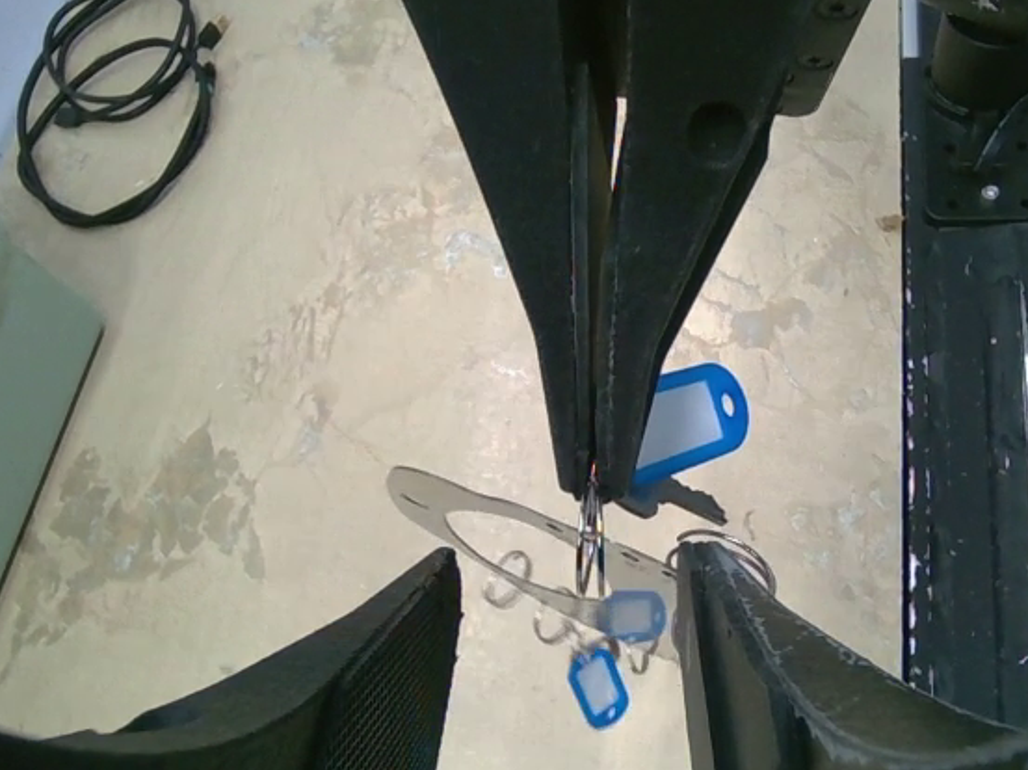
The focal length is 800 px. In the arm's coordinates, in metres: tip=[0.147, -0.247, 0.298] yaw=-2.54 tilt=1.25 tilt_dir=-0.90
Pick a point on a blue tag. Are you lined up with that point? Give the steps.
Blue tag: at (688, 421)
Going straight down, the gripper lands at: (723, 686)
Offset right in the image ≈ 0.021 m, ignoring height (the point only appears left of the landing spot because of the viewpoint)
Offset up in the image ≈ 0.027 m
Image right, in the arm's axes = (cos(yaw), sin(yaw)) = (cos(-2.54), sin(-2.54)) = (-0.824, -0.566)
Image up, in the arm's axes = (-sin(yaw), cos(yaw)) = (0.566, -0.824)
Move = offset right × image right + offset up × image up = 0.021 × (-0.824, -0.566) + 0.027 × (0.566, -0.824) = (-0.002, -0.034) m
Goal = tip + move = (0.147, -0.247) + (-0.002, -0.034) = (0.145, -0.281) m
Length of the move = √((-0.002)² + (-0.034)²) = 0.034 m
Lined up (within 0.02 m)? 0.034 ≥ 0.02, so no
